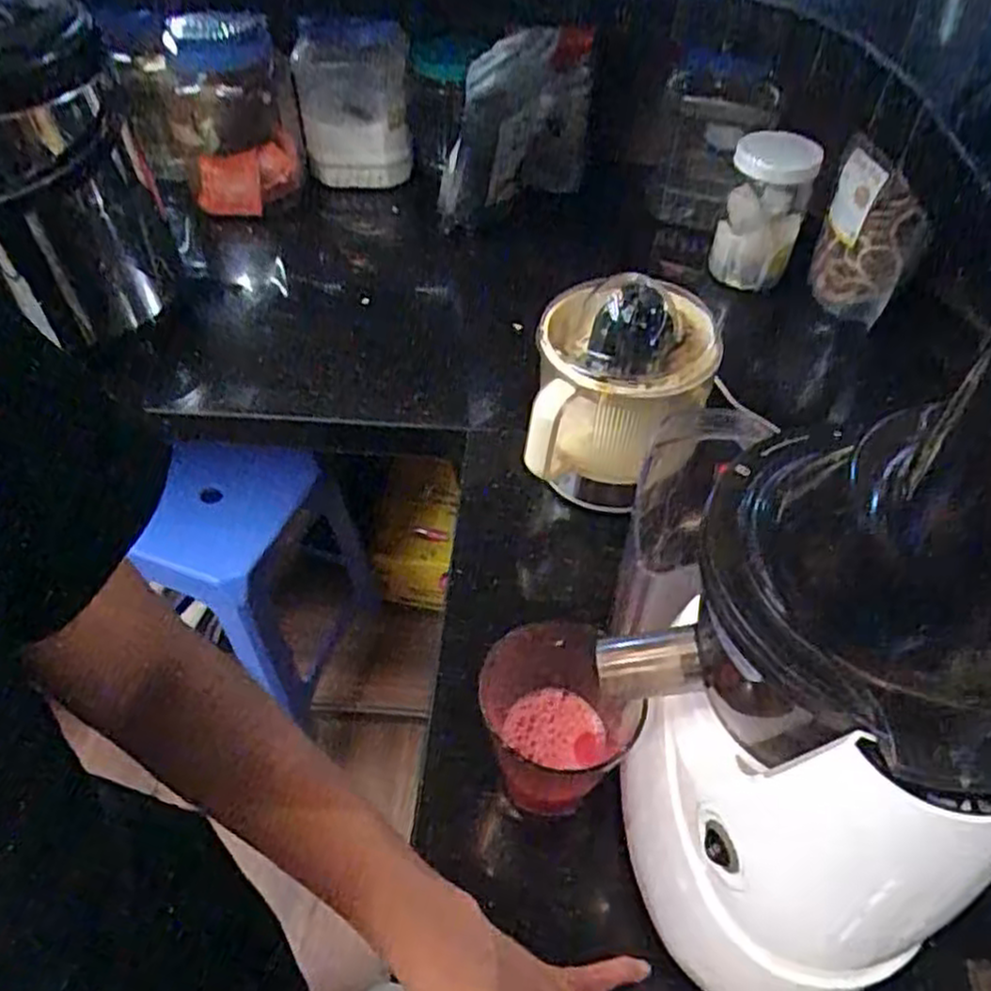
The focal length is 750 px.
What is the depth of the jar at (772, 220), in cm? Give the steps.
Edges: (787, 131), (734, 289)
True span ≈ 19.0 cm
Span in the image = √((787 − 734)² + (289 − 131)²) = 167 px
Depth = focal length × true span / span in the image = 750 × 19.0 / 167 = 85.3 cm
